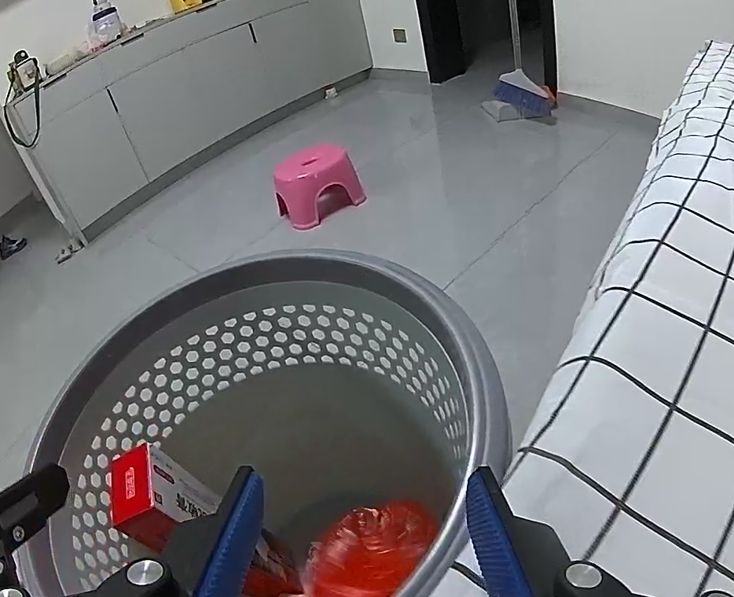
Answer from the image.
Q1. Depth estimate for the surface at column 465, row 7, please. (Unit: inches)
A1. Its depth is about 104.4 in.

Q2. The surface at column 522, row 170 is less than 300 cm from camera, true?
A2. yep

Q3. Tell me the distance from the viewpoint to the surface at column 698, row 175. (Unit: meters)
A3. It's roughly 0.261 m from the lens.

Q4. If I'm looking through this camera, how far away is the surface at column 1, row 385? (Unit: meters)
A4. Looks like 1.456 m.

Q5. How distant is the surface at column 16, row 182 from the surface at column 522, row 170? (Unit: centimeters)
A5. Looks like 331.2 cm.

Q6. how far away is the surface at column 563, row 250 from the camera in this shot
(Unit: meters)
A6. Roughly 1.377 m from the viewpoint.

